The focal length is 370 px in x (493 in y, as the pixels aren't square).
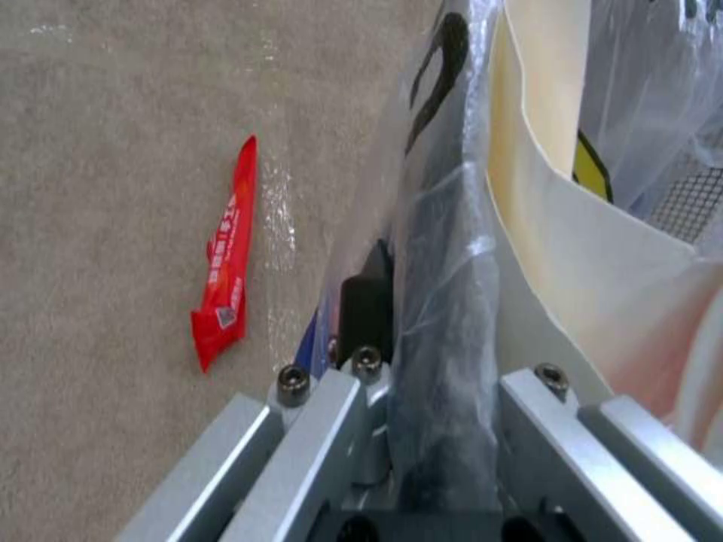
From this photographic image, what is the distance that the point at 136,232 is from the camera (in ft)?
1.436

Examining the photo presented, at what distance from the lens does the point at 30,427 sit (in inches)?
13.59

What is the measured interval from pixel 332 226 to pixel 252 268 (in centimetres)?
12.5

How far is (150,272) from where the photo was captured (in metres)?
0.429

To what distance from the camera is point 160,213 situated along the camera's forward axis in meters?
0.455

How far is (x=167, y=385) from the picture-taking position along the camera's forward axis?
397 mm

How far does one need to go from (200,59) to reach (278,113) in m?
0.127

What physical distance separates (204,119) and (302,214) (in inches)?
6.76

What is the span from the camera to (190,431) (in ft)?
1.279

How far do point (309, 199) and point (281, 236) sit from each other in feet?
0.212

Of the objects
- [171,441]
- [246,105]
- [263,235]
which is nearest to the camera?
[171,441]

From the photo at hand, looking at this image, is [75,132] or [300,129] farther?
[300,129]

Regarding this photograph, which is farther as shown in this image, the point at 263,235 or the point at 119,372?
the point at 263,235

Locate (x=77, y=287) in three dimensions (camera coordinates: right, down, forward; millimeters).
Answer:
(-308, 14, 397)

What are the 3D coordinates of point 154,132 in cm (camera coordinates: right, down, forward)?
(-27.4, -13.8, 48.8)

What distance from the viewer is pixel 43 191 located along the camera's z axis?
16.36 inches

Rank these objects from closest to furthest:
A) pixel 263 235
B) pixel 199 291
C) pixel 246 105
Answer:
1. pixel 199 291
2. pixel 263 235
3. pixel 246 105

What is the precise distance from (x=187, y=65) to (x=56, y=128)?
7.00 inches

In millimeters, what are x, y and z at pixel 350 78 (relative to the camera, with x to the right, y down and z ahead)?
(-17, -255, 651)

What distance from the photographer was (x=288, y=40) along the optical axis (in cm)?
62.6

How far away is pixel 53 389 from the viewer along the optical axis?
14.19 inches

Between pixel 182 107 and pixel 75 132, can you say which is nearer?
pixel 75 132

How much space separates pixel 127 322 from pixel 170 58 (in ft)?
1.003
